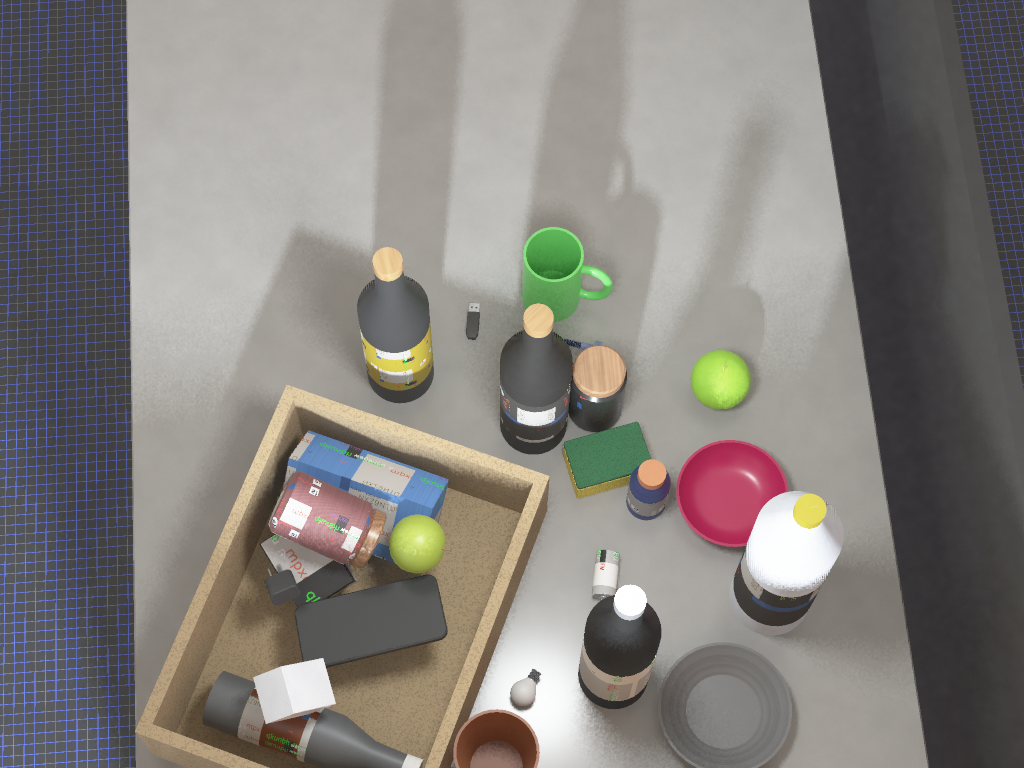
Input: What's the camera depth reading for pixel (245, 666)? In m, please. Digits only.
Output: 2.17
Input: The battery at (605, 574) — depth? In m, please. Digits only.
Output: 2.19
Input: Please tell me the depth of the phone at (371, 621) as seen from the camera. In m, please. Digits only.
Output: 2.11
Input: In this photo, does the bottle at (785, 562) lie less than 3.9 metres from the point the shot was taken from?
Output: Yep
